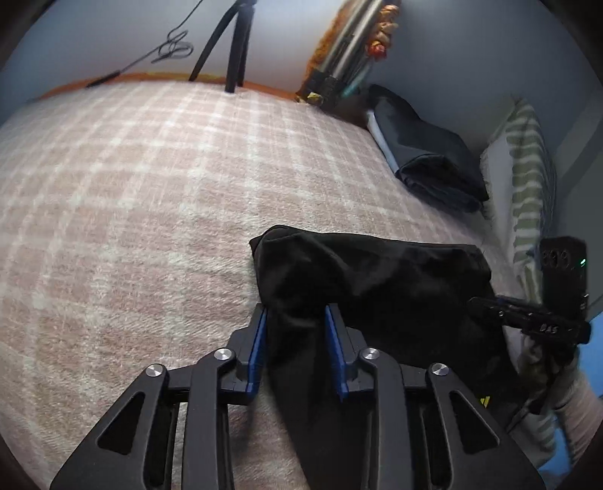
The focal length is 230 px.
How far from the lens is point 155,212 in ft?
0.41

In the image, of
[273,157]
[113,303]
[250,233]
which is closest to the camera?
[113,303]

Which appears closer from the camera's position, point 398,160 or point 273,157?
point 273,157

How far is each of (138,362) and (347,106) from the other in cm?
44.9

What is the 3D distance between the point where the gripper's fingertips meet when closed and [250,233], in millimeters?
57

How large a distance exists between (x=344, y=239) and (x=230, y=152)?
12.9cm

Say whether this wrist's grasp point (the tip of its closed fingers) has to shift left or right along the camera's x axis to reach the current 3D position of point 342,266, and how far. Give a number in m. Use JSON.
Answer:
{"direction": "right", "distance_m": 0.025}

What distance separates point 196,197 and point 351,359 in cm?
13.6

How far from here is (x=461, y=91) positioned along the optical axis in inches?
13.56

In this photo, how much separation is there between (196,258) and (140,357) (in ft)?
0.21

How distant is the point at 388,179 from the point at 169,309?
0.29 m

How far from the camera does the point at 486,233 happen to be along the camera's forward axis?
388 millimetres

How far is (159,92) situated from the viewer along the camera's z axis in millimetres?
212

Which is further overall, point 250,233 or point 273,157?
point 273,157

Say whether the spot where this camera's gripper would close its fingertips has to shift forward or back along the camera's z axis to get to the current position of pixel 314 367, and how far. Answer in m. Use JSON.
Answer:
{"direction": "back", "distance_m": 0.026}

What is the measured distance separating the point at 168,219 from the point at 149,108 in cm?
17.9

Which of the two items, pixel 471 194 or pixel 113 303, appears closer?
pixel 113 303

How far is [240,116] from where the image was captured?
23.2 centimetres

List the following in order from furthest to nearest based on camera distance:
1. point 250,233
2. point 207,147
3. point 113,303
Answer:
point 207,147 > point 250,233 > point 113,303

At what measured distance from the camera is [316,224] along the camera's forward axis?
17.4 cm

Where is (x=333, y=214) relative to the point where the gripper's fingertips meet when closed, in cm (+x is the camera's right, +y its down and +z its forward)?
(2.8, -6.4, 5.9)

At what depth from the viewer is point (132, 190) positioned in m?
0.13

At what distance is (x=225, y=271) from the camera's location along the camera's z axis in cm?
12.4

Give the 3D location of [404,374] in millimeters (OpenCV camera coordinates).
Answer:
(37, 44, 67)

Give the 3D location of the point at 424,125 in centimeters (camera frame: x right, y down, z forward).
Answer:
(24.1, -24.1, 35.2)

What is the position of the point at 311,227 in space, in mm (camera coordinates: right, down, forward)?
(9, -17, 171)

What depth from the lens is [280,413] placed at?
0.09 meters
